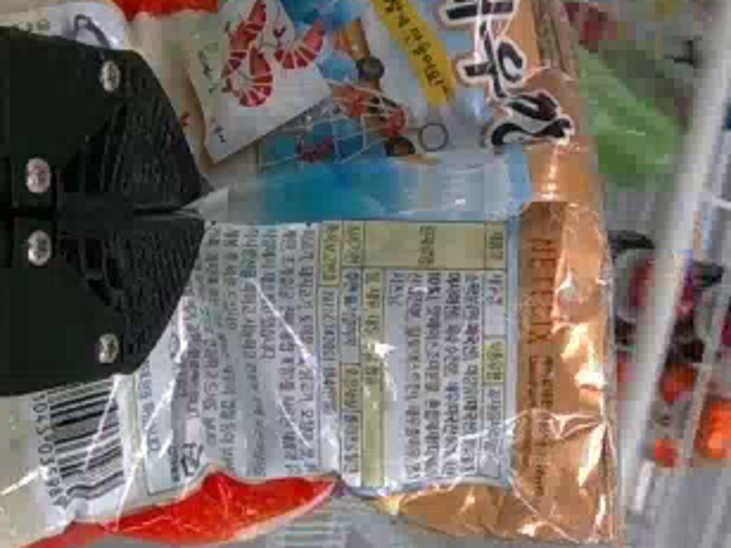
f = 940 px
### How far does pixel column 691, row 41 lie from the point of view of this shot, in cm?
Its depth is about 55.7 centimeters.

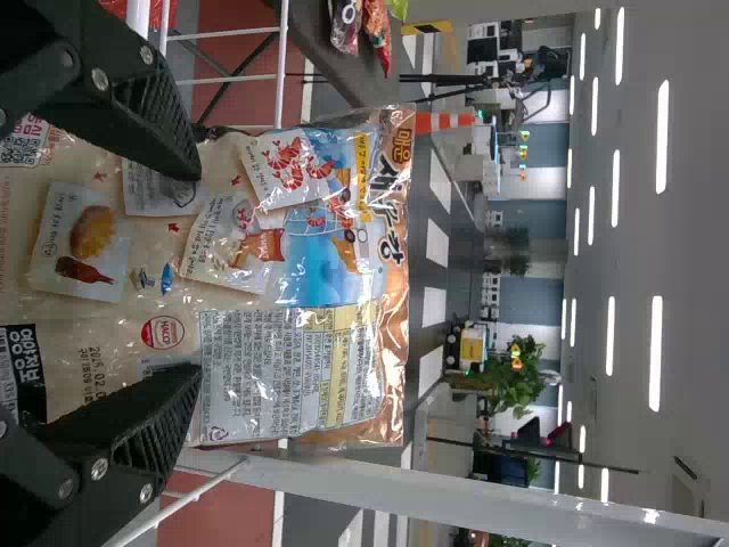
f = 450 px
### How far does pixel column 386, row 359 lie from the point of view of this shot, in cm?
Its depth is about 20.9 centimeters.

